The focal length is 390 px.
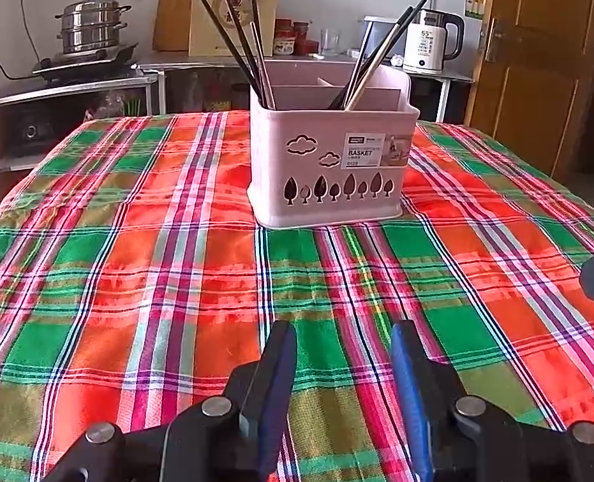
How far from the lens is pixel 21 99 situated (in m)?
1.035

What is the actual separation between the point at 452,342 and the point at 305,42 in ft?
4.944

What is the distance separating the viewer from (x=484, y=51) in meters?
1.228

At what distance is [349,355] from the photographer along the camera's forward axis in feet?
0.777

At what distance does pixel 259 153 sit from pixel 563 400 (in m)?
0.316

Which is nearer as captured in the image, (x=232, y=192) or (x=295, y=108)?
(x=295, y=108)

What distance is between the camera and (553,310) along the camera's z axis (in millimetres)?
267

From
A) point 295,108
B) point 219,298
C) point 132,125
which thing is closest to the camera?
point 219,298

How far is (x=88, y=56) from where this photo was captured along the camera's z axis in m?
1.083

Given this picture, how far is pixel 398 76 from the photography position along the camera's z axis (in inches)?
14.39

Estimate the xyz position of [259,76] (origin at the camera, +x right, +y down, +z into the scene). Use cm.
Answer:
(-3.3, -13.4, 30.1)

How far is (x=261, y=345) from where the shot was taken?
24.1 centimetres

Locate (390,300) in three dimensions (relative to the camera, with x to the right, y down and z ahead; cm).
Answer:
(6.8, 4.4, 27.9)

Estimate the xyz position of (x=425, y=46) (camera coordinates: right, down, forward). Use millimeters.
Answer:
(433, -682, 1197)

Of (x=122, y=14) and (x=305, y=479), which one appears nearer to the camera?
(x=305, y=479)

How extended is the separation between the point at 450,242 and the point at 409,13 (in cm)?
21.6

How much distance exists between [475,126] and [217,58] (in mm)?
1016

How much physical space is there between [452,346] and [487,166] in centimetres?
38.7

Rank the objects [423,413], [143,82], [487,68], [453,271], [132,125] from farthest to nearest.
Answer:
[487,68], [143,82], [132,125], [453,271], [423,413]

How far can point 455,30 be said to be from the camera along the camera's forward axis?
1.185m

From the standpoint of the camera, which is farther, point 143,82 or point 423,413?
point 143,82

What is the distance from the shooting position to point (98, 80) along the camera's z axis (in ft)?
3.544

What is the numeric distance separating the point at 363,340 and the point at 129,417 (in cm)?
15.3
